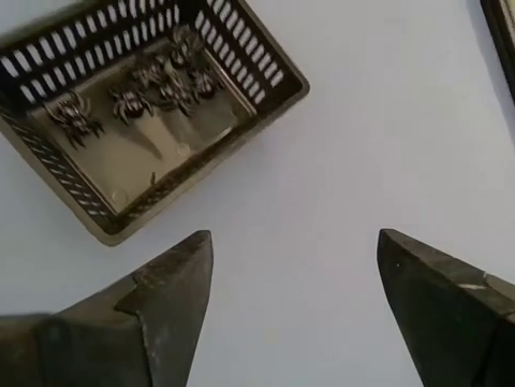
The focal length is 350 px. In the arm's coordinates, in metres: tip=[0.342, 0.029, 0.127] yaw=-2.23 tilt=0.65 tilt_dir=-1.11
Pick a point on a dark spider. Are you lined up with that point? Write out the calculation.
Dark spider: pixel (69, 114)
Where the gripper would land, going straight down: (213, 262)
Error right in the picture ≈ -0.096 m
Error up in the picture ≈ 0.090 m
Picture right, in the arm's axes = (cos(yaw), sin(yaw)) = (cos(-2.23), sin(-2.23)) = (-0.612, -0.790)
Picture up, in the arm's axes = (-sin(yaw), cos(yaw)) = (0.790, -0.612)
Move = error right · picture right + error up · picture up = -0.096 · (-0.612, -0.790) + 0.090 · (0.790, -0.612) = (0.130, 0.021) m
Target = tip + move = (0.342, 0.029) + (0.130, 0.021) = (0.472, 0.050) m
Distance to move = √(0.130² + 0.021²) = 0.132 m
Lined up (within 0.02 m)? 0.132 ≥ 0.02, so no
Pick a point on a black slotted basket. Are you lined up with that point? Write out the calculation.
Black slotted basket: pixel (24, 69)
Where the gripper would land, going straight down: (213, 262)
Error right in the picture ≈ -0.114 m
Error up in the picture ≈ 0.099 m
Picture right, in the arm's axes = (cos(yaw), sin(yaw)) = (cos(-2.23), sin(-2.23)) = (-0.612, -0.790)
Picture up, in the arm's axes = (-sin(yaw), cos(yaw)) = (0.790, -0.612)
Move = error right · picture right + error up · picture up = -0.114 · (-0.612, -0.790) + 0.099 · (0.790, -0.612) = (0.148, 0.029) m
Target = tip + move = (0.342, 0.029) + (0.148, 0.029) = (0.490, 0.058) m
Distance to move = √(0.148² + 0.029²) = 0.151 m
Lined up (within 0.02 m)? 0.151 ≥ 0.02, so no
